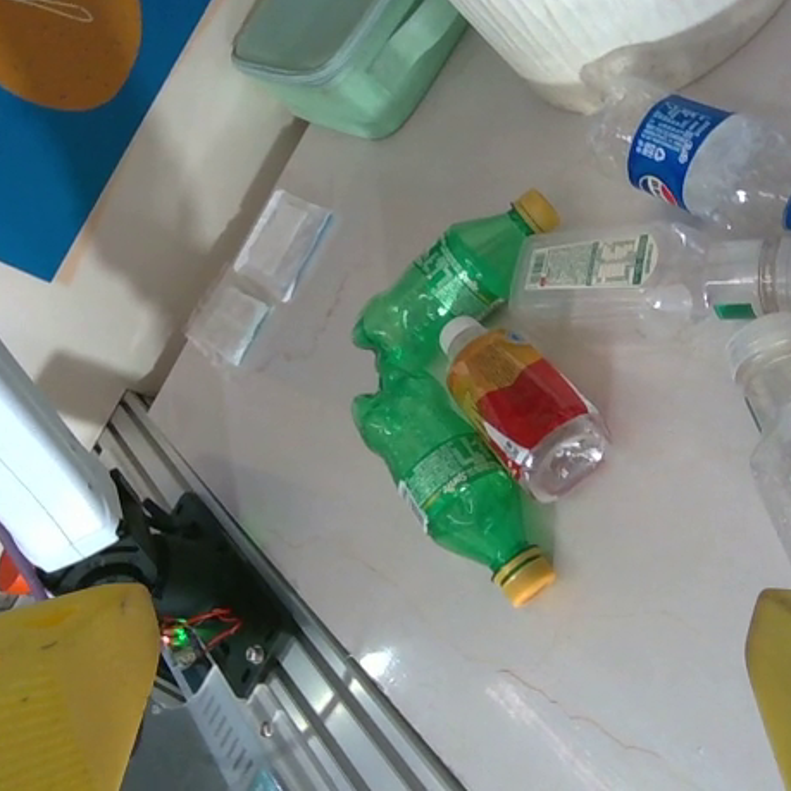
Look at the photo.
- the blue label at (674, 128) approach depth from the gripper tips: 0.32m.
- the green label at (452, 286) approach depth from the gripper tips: 0.35m.
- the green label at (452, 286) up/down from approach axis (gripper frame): Down 0.07m.
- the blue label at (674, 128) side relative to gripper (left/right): Right.
